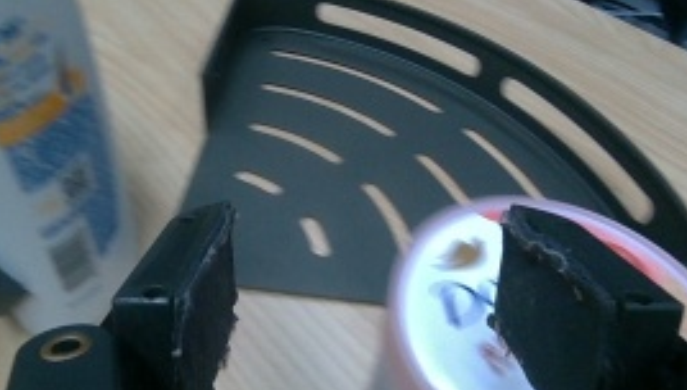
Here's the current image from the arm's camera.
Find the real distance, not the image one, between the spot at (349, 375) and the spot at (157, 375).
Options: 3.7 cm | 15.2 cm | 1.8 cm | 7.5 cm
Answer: 15.2 cm
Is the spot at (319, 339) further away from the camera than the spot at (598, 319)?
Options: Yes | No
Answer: Yes
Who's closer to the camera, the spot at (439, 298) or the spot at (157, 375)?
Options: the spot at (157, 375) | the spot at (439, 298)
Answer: the spot at (157, 375)
